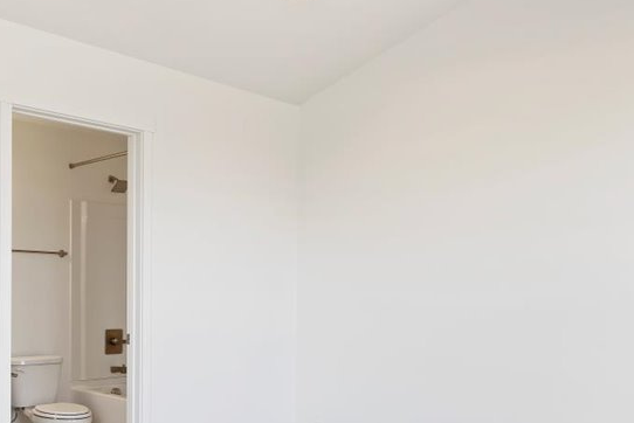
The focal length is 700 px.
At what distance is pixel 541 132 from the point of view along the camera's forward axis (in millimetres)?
3845

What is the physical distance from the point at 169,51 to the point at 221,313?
1.51 m

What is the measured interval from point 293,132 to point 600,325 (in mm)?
2205

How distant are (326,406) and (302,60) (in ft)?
6.97

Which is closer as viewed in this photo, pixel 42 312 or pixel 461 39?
pixel 461 39

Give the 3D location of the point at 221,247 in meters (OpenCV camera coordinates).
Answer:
(-0.58, 0.21, 4.17)

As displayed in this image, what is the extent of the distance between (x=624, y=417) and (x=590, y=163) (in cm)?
120

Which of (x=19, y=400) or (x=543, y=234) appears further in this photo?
(x=19, y=400)

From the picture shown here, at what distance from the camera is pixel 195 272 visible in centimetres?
399

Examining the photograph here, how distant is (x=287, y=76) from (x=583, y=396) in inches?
94.0

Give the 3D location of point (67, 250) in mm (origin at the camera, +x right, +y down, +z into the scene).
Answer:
(-1910, 288, 5140)

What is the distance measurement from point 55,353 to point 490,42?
353 centimetres

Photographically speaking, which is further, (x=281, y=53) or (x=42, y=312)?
(x=42, y=312)

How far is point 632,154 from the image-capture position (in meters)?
3.57

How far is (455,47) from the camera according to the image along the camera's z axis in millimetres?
4164

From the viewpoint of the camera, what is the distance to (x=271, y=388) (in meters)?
4.44

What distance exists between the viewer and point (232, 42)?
3884 millimetres

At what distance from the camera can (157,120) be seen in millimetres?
3861

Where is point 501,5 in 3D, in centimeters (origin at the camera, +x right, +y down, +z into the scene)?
(90, -104, 403)

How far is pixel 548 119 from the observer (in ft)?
12.6

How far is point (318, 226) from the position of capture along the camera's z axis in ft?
15.2
